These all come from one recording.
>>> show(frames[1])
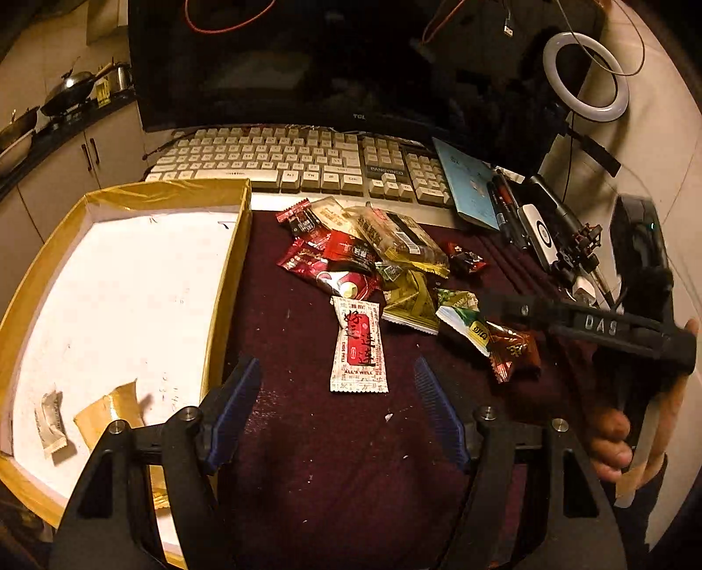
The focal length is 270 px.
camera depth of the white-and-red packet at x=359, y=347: 190 mm
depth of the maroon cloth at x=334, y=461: 139 mm
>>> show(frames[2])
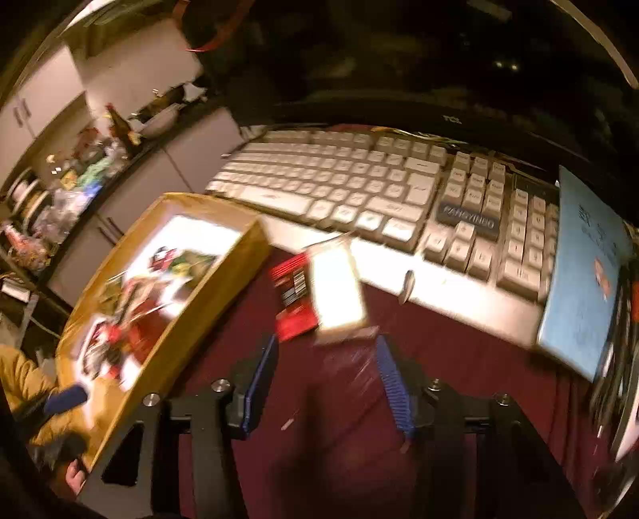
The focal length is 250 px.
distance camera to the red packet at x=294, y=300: 183 mm
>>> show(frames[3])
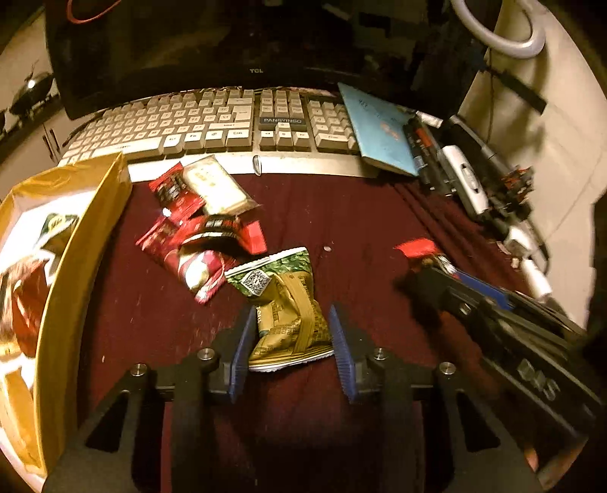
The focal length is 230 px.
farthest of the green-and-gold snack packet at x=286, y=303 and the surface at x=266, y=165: The surface at x=266, y=165
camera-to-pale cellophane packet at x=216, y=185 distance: 185 mm
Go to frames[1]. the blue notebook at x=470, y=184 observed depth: 329 mm
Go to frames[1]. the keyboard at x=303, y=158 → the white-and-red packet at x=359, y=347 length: 246 mm
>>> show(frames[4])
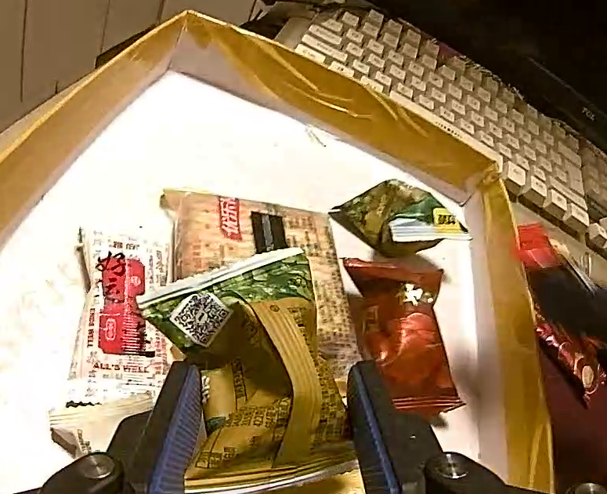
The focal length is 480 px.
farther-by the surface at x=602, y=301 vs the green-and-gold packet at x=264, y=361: 46 mm
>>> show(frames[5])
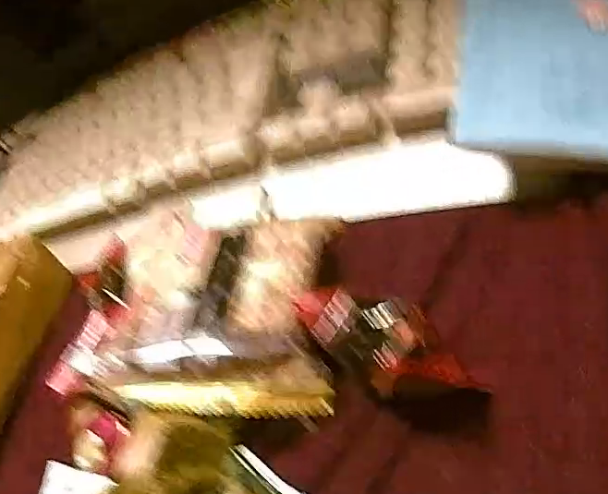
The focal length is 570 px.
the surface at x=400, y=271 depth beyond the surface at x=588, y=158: 34 mm
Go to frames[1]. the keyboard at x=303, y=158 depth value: 310 mm
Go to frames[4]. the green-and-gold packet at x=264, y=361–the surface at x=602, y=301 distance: 128 mm
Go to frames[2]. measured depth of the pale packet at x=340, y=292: 179 mm
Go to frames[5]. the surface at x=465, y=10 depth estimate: 217 mm
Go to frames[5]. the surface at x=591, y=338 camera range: 145 mm
